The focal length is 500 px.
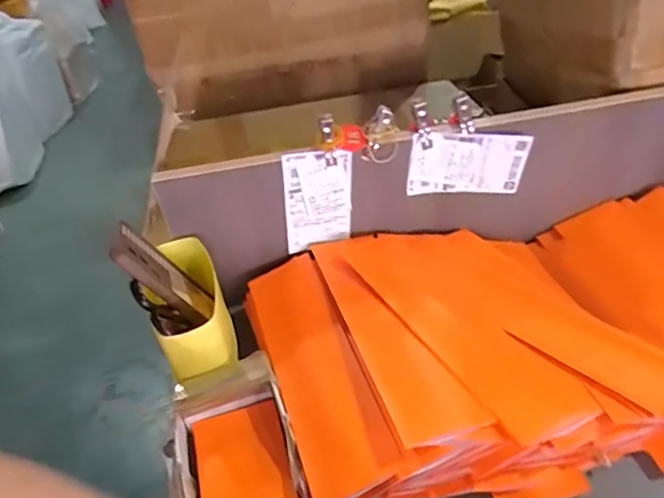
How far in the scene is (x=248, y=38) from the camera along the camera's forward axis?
2.807ft

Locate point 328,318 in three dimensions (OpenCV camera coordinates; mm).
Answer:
(-4, 70, 504)

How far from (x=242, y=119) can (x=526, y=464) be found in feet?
2.333

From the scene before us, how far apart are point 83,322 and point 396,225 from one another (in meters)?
1.502

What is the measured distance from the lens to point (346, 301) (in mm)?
513

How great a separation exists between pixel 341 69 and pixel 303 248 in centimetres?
47.0

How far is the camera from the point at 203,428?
1.607 ft

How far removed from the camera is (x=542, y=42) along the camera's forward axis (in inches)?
27.26

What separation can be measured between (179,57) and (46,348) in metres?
1.340

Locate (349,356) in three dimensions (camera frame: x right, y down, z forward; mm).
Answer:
(17, 105, 490)

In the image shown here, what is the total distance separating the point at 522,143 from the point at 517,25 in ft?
0.999

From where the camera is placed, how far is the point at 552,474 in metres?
0.435

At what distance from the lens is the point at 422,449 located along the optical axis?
395 millimetres

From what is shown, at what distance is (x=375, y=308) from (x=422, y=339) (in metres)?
0.055

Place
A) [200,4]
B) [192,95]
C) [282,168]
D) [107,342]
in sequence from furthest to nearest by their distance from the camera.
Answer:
[107,342] → [192,95] → [200,4] → [282,168]

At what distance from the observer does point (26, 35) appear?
2394 mm

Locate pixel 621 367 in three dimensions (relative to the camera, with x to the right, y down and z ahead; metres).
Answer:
(0.273, 0.112, 0.474)

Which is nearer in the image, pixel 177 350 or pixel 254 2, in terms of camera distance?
pixel 177 350

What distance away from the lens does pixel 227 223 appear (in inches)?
25.46

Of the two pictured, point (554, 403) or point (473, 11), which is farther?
point (473, 11)

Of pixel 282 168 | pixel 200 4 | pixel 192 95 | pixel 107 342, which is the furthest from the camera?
pixel 107 342

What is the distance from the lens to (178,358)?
478mm

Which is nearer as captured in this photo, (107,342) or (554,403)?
(554,403)
